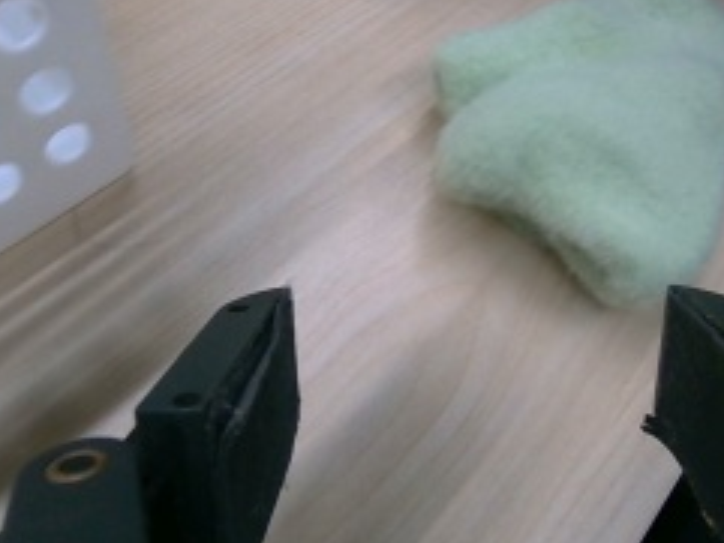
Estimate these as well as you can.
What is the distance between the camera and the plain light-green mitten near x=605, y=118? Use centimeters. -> About 14.4 cm
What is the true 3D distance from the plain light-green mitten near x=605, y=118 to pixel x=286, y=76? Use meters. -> About 0.084 m
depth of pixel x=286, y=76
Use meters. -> About 0.179 m
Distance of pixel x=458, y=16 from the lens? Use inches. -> About 7.8 in
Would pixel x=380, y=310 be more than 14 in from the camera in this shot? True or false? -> False
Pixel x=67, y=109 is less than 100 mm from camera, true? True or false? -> False
